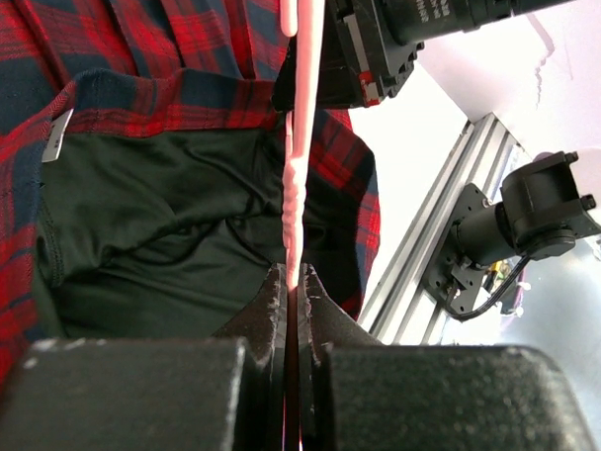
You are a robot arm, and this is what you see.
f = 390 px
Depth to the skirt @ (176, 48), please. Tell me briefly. The depth at the skirt @ (176, 48) is 34.1 cm.
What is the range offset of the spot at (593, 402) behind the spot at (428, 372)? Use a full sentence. The camera's distance to the spot at (593, 402) is greater than its distance to the spot at (428, 372) by 46.0 cm.
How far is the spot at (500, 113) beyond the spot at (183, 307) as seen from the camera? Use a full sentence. Measured from the camera, the spot at (500, 113) sits behind the spot at (183, 307) by 38.4 cm.
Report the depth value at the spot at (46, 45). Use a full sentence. The camera sees the spot at (46, 45) at a depth of 25.0 cm.
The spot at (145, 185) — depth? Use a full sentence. Relative to the camera, the spot at (145, 185) sits at a depth of 28.0 cm.
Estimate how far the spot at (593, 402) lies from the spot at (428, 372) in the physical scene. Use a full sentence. The direct distance between the spot at (428, 372) and the spot at (593, 402) works out to 62.6 cm.
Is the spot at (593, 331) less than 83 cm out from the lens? Yes.
